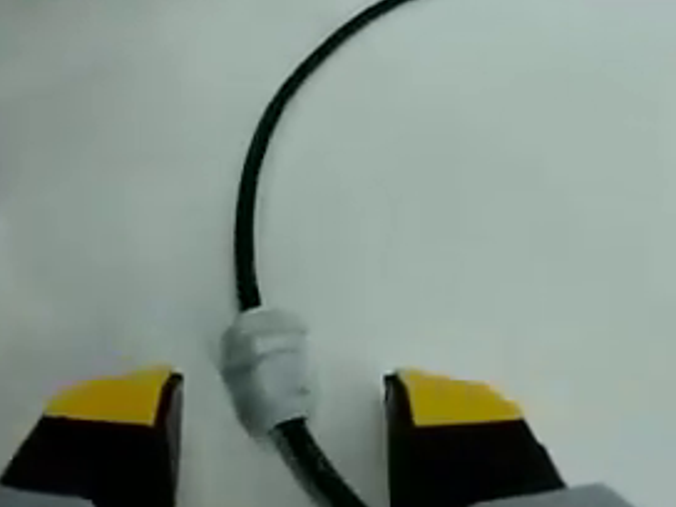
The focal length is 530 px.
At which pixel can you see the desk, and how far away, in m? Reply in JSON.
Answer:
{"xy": [565, 167], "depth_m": 0.182}

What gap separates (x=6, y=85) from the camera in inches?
9.48

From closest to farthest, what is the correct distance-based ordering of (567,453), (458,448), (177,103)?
1. (458,448)
2. (567,453)
3. (177,103)

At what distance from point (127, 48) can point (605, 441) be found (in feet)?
0.906

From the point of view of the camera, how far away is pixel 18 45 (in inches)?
10.40

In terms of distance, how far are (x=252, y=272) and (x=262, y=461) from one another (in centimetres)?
6.0

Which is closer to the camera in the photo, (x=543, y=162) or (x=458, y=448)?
(x=458, y=448)

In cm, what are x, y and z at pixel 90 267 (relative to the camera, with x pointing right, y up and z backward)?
(-8.7, -0.8, -17.2)

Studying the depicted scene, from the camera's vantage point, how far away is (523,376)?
142 mm

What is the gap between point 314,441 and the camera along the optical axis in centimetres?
13.4

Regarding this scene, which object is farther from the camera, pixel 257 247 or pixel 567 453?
pixel 257 247

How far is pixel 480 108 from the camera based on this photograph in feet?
0.665

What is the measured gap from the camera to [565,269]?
0.523 feet

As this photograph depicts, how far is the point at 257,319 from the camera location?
0.153 m

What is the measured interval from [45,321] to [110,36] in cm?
17.9

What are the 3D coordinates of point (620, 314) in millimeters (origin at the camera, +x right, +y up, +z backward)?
(89, -23, -149)

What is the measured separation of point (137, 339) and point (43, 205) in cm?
8.0

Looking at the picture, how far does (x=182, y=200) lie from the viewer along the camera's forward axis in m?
0.187
